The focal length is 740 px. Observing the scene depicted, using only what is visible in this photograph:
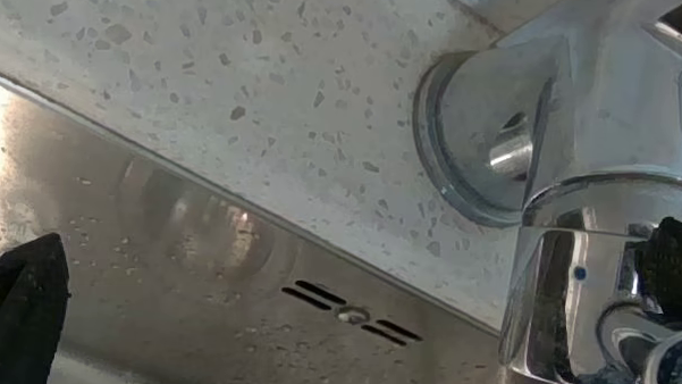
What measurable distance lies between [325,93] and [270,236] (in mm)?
43

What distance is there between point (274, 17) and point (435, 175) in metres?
0.065

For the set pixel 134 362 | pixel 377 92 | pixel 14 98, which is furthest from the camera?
pixel 134 362

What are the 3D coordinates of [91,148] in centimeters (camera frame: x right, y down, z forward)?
(-6.2, -1.1, 18.1)

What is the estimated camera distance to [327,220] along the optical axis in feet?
0.657

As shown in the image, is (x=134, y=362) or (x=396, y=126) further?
(x=134, y=362)

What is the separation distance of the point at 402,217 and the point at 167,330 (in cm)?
12.0

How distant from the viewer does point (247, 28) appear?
0.660 feet

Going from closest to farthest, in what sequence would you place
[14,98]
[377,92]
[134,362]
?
[14,98], [377,92], [134,362]

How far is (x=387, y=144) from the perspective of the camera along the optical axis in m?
0.220

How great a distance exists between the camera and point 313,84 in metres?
0.210

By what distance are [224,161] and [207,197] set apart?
10 mm

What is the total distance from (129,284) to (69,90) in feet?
0.335

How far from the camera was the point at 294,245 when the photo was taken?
20.2cm

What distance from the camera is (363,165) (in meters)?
0.213

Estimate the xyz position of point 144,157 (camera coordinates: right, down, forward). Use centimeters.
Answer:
(-4.8, -0.8, 17.9)

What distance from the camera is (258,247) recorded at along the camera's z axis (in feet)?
0.681

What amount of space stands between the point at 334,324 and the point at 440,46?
96 millimetres

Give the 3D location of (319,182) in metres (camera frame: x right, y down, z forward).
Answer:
(-0.006, -0.002, 0.202)

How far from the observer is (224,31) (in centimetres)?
19.6

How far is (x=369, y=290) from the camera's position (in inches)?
8.46
